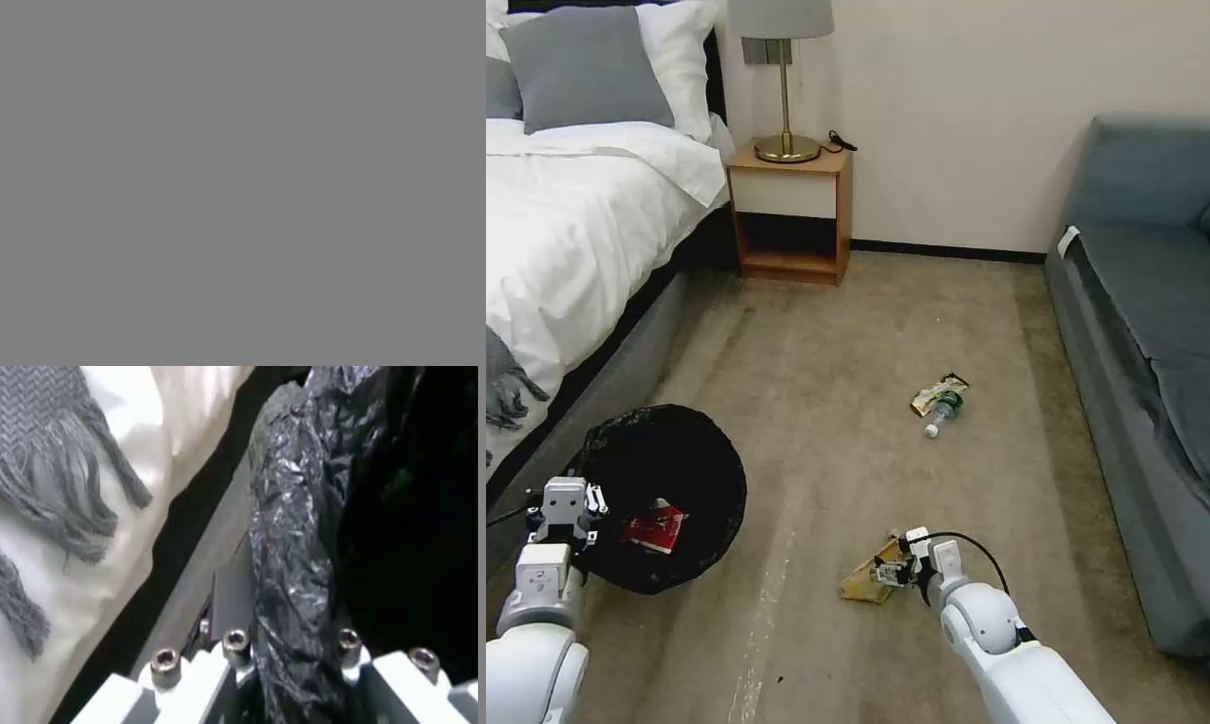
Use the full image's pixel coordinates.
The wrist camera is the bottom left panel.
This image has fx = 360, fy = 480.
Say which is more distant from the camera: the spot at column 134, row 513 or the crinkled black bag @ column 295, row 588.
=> The spot at column 134, row 513.
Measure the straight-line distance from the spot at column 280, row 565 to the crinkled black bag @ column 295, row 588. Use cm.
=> 0.7 centimeters.
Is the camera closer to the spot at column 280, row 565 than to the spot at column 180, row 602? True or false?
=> True.
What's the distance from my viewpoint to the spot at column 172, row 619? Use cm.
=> 48.7 centimeters.
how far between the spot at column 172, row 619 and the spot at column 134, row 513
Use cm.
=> 17.5 centimeters.
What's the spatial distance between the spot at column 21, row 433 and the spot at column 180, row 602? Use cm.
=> 28.0 centimeters.
